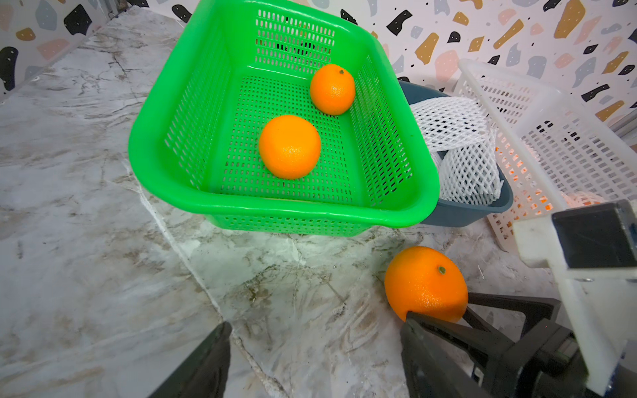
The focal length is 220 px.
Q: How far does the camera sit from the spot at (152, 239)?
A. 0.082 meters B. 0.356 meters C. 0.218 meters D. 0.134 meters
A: C. 0.218 meters
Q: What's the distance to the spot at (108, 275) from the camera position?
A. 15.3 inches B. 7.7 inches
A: B. 7.7 inches
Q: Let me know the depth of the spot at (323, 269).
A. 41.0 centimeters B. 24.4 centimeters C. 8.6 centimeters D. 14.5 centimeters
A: B. 24.4 centimeters
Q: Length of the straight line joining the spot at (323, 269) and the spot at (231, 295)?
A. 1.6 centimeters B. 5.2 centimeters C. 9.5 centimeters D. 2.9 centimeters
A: C. 9.5 centimeters
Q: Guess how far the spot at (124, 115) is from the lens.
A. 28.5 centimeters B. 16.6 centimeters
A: A. 28.5 centimeters
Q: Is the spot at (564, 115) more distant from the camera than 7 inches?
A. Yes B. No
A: A. Yes
